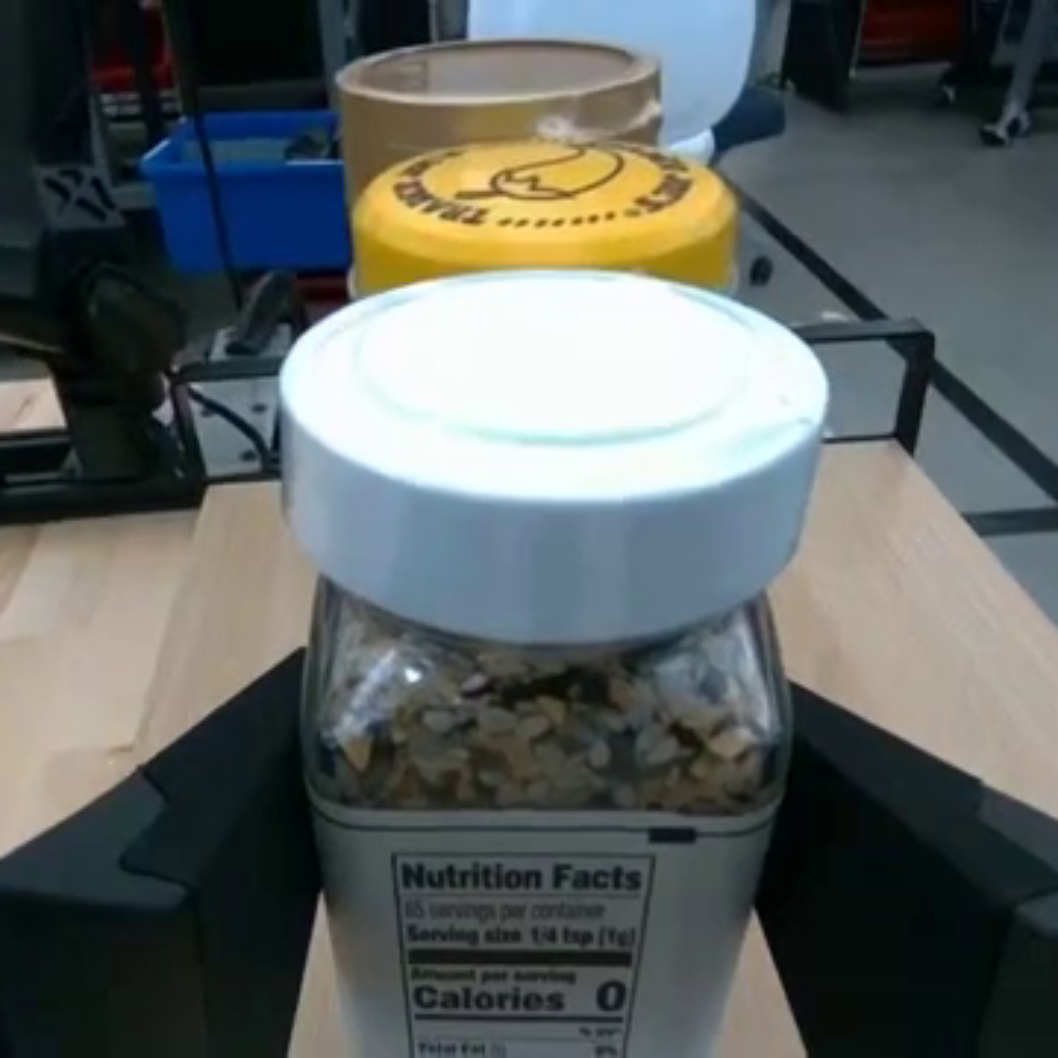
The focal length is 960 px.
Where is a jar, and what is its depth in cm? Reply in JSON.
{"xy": [551, 424], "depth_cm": 7.2}
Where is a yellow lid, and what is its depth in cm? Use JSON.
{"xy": [533, 204], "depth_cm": 11.5}
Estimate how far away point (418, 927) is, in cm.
8.9
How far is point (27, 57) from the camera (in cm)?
42.0
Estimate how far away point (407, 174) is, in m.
0.129
